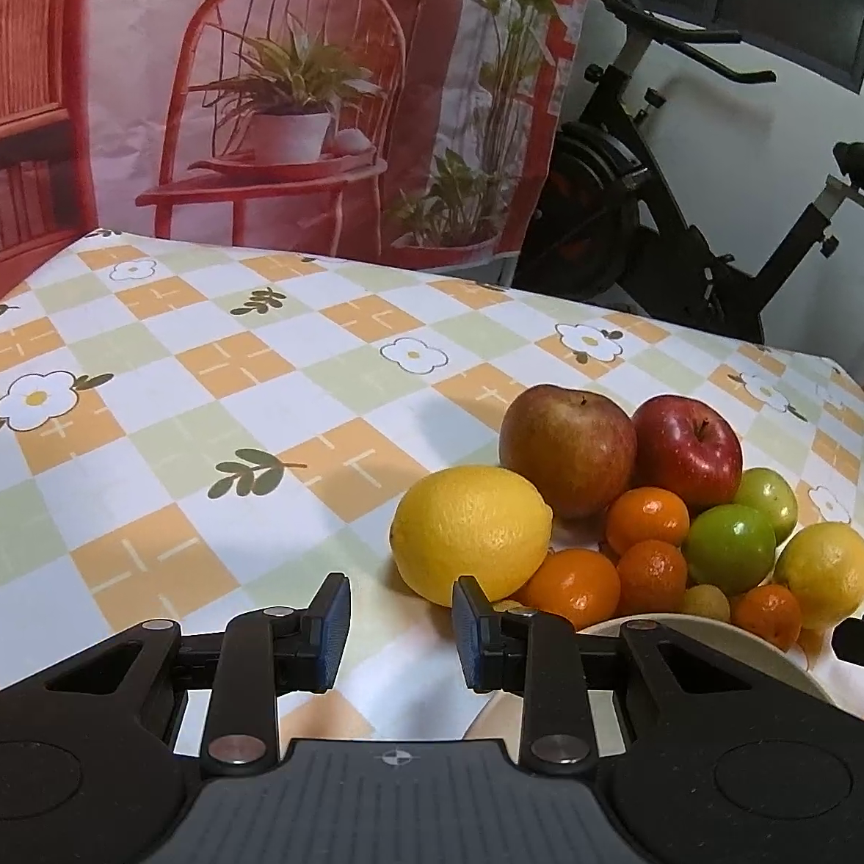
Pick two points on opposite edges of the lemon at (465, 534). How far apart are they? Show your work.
Physical span ≈ 6.3 cm
Edge pixels: (390, 542), (550, 527)
Span in pixels = √((550 - 390)² + (542 - 527)²) = 161 px
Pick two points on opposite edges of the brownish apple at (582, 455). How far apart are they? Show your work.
Physical span ≈ 6.5 cm
Edge pixels: (518, 396), (621, 492)
Span in pixels = √((621 - 518)² + (492 - 396)²) = 141 px
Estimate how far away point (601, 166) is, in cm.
114.3
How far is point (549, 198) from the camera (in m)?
1.286
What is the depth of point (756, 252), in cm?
116.6
